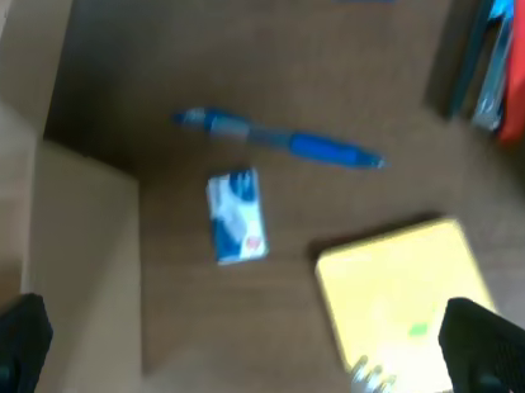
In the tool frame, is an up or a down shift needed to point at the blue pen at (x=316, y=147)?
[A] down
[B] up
A

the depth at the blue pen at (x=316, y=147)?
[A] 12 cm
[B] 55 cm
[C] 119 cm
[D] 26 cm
D

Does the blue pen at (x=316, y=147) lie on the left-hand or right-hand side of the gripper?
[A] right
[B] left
A

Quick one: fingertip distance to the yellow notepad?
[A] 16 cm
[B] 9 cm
A

